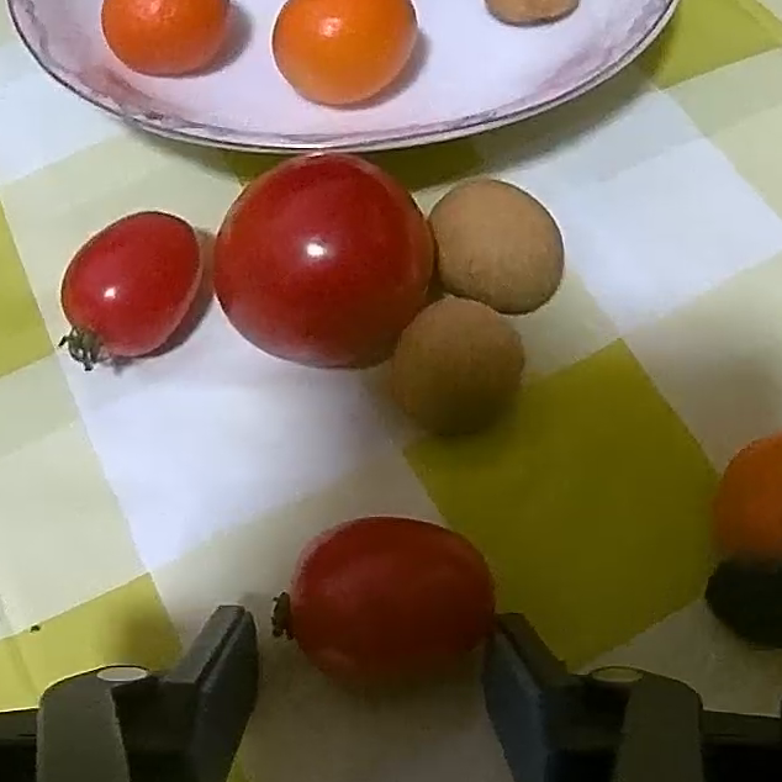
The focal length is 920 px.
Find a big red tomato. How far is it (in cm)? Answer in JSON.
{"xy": [390, 598], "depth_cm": 13.9}
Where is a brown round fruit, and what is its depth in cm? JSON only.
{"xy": [500, 247], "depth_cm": 17.9}
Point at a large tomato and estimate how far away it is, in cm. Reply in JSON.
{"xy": [321, 253], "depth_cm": 16.3}
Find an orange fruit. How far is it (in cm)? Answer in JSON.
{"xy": [342, 41], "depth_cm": 19.4}
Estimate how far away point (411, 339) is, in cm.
17.3
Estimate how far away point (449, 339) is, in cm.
17.1
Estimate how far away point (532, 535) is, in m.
0.17
